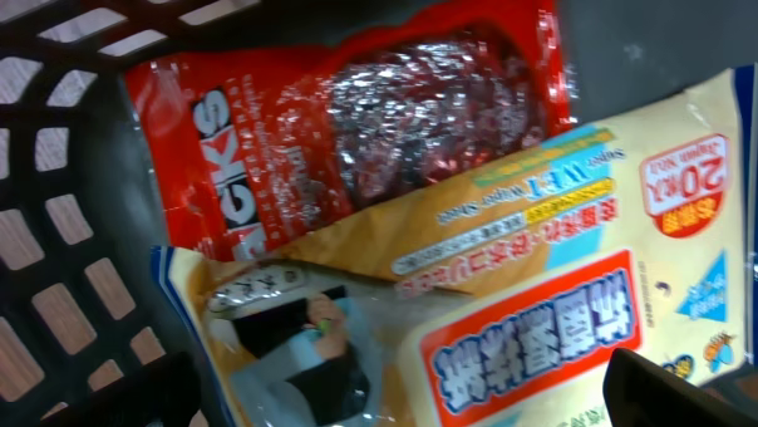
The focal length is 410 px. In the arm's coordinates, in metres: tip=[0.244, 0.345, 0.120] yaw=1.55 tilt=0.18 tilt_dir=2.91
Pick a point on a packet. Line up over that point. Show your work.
Packet: at (431, 327)
Spot straight below the gripper: (395, 309)
Error right in the image ≈ 0.011 m
Error up in the image ≈ -0.007 m
Image right, in the arm's axes = (cos(yaw), sin(yaw)) = (cos(1.55), sin(1.55)) = (0.021, 1.000)
Image up, in the arm's axes = (-sin(yaw), cos(yaw)) = (-1.000, 0.021)
Move = error right × image right + error up × image up = 0.011 × (0.021, 1.000) + (-0.007) × (-1.000, 0.021) = (0.007, 0.011) m
New position = tip + move = (0.244, 0.345) + (0.007, 0.011) = (0.251, 0.356) m
Length of the move = √(0.007² + 0.011²) = 0.013 m
Lined up before moving (within 0.02 m)? 0.013 < 0.02, so yes
